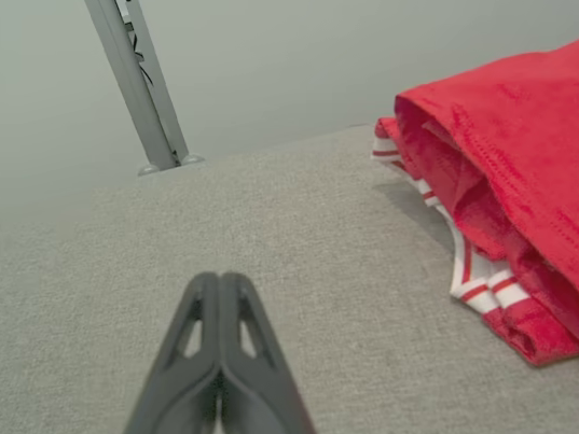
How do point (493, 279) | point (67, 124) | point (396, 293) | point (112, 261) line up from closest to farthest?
1. point (493, 279)
2. point (396, 293)
3. point (112, 261)
4. point (67, 124)

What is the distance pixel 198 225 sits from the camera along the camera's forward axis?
364 mm

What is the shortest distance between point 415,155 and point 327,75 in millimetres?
457

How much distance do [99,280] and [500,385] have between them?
237 millimetres

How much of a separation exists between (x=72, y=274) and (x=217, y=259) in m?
0.105

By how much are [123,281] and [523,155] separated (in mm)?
231

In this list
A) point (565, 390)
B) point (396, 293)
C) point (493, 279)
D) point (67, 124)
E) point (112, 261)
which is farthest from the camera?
point (67, 124)

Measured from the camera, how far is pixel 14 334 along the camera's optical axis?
0.298 meters

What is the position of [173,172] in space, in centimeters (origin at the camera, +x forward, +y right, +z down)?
(46.7, -10.5, -4.0)

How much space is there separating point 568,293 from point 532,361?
3.1 centimetres

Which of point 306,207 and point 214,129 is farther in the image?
point 214,129

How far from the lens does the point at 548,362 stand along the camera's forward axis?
8.75 inches

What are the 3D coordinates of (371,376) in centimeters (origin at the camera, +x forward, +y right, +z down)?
(23.0, 3.5, 7.0)

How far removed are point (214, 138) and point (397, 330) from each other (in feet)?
1.884

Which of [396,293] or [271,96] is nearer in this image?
[396,293]

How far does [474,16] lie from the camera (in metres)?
0.694

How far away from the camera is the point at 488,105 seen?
26.4 centimetres

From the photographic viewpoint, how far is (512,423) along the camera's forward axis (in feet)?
0.670

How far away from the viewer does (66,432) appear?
232 millimetres

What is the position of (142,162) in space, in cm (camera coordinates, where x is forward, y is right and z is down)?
(79.0, -22.4, -8.5)

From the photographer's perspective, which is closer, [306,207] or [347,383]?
[347,383]

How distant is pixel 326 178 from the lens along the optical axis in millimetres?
389

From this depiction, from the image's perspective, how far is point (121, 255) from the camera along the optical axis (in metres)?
0.348
